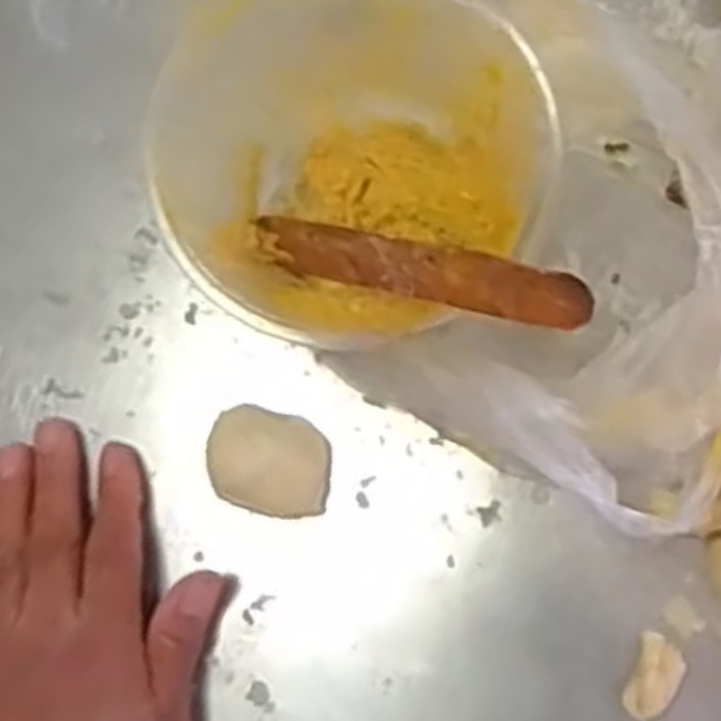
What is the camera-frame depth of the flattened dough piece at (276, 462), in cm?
48.4
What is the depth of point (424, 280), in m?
0.426
